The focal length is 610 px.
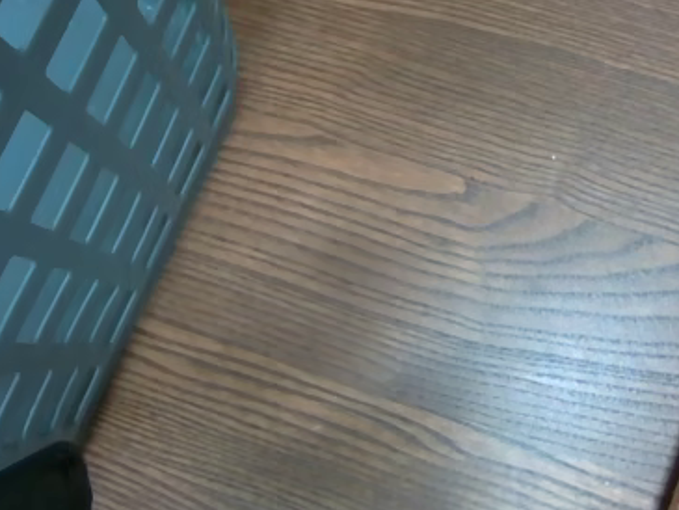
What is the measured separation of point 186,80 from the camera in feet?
0.805

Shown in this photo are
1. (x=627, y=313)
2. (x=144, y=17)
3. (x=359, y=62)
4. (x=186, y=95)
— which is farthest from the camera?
(x=359, y=62)

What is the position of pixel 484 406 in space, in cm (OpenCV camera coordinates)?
(7.3, 7.6, 29.8)

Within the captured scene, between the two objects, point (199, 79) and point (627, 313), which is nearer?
point (199, 79)

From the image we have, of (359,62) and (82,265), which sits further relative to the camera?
(359,62)

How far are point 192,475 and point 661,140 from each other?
30.3 centimetres

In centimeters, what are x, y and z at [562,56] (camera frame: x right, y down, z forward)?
(12.6, -11.2, 33.0)

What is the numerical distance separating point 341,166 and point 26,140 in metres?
0.186

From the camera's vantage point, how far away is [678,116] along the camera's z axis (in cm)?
31.5

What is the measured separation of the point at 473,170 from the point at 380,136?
0.178ft

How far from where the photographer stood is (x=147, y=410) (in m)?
0.318

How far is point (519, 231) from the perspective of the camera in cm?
31.3

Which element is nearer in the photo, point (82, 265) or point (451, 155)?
point (82, 265)

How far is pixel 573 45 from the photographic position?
33.1 cm

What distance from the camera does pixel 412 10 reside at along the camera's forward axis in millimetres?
346

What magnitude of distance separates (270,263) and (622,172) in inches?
7.68

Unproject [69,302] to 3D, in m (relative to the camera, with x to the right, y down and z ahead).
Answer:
(-0.095, 0.017, 0.224)

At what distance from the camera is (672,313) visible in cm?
29.5

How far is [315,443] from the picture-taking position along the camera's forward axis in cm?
30.5

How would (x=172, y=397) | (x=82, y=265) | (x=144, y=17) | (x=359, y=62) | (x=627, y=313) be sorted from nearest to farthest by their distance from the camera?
(x=144, y=17) → (x=82, y=265) → (x=627, y=313) → (x=172, y=397) → (x=359, y=62)

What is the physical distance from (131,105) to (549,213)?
211 millimetres

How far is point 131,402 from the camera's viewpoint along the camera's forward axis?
320mm

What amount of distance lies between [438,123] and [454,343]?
120mm
